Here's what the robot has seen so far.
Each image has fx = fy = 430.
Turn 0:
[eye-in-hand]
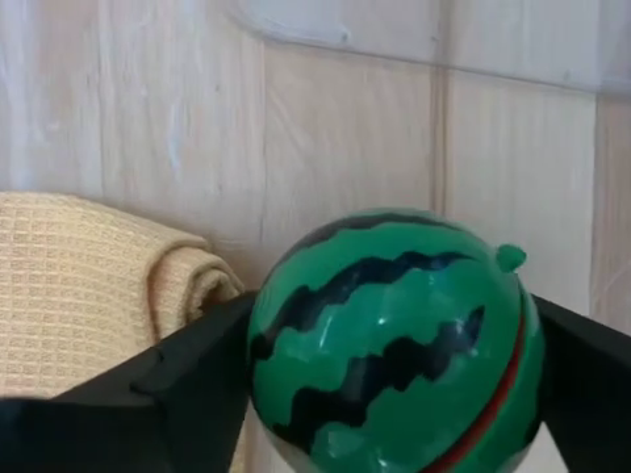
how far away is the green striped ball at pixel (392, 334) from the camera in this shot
about 2.7 inches
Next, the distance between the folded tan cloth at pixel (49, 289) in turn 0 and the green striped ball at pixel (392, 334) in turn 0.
about 3.6 inches
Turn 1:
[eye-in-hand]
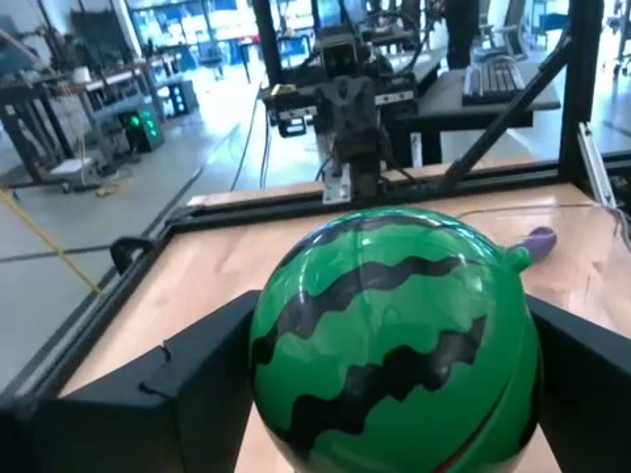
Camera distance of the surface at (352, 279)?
about 2.9 inches
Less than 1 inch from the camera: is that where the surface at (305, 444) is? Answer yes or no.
no
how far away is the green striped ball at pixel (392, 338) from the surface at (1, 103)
about 175.8 inches
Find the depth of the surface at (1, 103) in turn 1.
about 142.0 inches
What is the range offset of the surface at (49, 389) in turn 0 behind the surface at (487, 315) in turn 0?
about 1.8 inches
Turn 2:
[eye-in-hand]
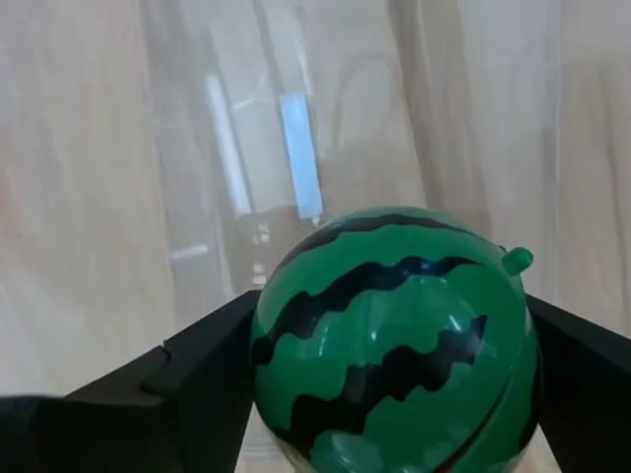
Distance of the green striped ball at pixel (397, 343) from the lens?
about 2.6 inches
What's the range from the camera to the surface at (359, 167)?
about 6.2 inches
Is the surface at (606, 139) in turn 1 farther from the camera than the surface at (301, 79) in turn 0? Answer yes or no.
yes
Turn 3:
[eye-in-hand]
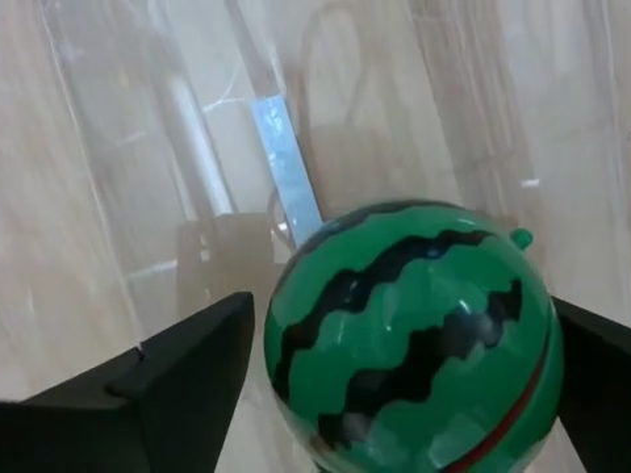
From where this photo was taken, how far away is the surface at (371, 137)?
about 4.6 inches
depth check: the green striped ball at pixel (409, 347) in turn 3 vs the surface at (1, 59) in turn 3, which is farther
the surface at (1, 59) in turn 3
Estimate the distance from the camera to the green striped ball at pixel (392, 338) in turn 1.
about 2.7 inches
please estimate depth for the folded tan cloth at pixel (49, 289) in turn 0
about 4.5 inches
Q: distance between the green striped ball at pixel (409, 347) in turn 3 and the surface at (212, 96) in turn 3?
about 3.4 inches
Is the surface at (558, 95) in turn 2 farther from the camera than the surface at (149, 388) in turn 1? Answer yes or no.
yes
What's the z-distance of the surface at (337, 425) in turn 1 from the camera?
about 2.7 inches
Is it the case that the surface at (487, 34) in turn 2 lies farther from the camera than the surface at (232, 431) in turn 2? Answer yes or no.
yes
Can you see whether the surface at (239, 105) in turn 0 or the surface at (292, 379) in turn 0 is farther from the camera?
the surface at (239, 105) in turn 0
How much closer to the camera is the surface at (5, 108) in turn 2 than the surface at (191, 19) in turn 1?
191.9 inches
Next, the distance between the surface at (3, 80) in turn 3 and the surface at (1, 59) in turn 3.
about 0.2 inches
